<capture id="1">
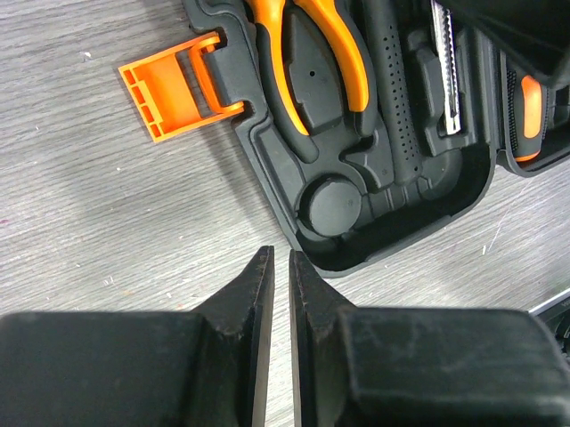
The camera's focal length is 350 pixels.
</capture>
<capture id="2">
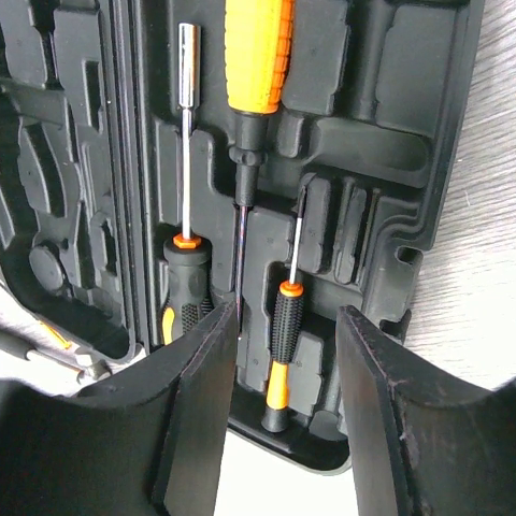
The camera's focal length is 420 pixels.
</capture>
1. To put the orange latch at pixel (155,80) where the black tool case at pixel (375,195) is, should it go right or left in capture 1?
right
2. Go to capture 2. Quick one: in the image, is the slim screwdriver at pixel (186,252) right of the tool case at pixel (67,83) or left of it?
right
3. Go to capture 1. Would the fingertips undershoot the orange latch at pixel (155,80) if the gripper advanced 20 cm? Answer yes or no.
no
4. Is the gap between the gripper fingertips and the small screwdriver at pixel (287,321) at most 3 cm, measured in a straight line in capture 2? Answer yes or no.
no
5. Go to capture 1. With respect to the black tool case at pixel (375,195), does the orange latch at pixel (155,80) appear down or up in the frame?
up
